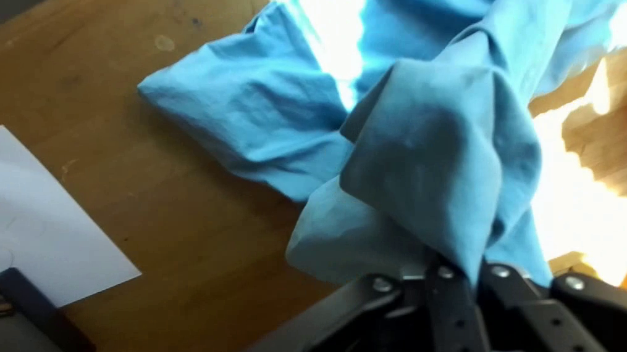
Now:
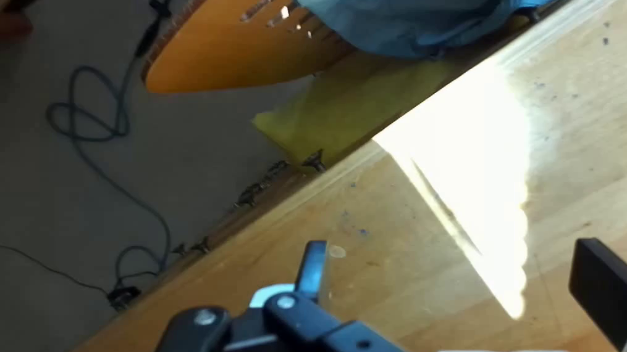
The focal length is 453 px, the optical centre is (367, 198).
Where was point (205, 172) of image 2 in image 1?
out of view
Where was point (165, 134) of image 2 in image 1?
out of view
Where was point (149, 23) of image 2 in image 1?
out of view
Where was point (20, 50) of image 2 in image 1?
out of view
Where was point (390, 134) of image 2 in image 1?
out of view
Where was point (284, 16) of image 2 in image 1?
out of view
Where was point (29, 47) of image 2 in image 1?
out of view
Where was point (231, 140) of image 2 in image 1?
out of view
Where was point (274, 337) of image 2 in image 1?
on the gripper
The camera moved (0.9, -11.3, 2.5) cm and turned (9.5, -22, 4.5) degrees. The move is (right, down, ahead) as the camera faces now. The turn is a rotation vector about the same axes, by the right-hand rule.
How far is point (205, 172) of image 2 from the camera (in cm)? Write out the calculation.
In image 1: out of view, so can't triangulate
Estimated depth ≈ 141.4 cm
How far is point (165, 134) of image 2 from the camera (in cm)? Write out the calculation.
In image 1: out of view, so can't triangulate
Estimated depth ≈ 139.2 cm
